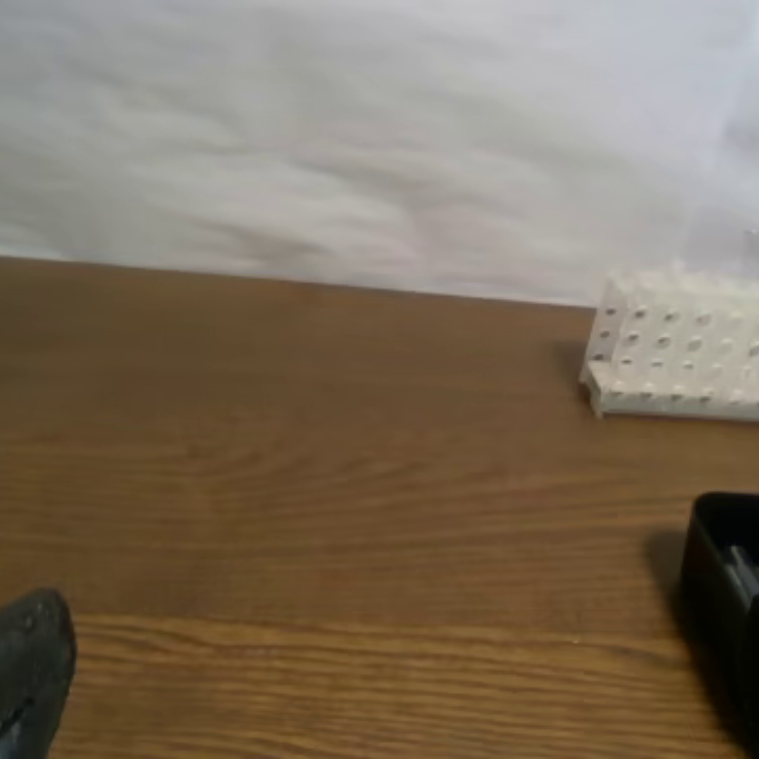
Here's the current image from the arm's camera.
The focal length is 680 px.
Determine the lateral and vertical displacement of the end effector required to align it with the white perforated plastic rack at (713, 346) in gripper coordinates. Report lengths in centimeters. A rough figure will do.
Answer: 20 centimeters to the right; 11 centimeters down.
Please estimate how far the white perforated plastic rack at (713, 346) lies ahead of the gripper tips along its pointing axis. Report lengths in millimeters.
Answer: 360 millimeters.
